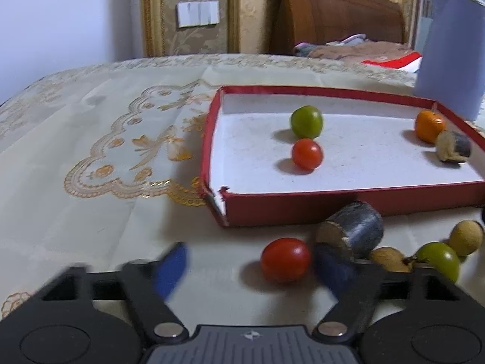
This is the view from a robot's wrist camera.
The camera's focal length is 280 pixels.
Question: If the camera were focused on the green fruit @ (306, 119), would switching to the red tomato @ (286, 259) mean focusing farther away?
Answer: no

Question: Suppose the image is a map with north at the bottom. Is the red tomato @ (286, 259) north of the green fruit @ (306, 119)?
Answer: yes

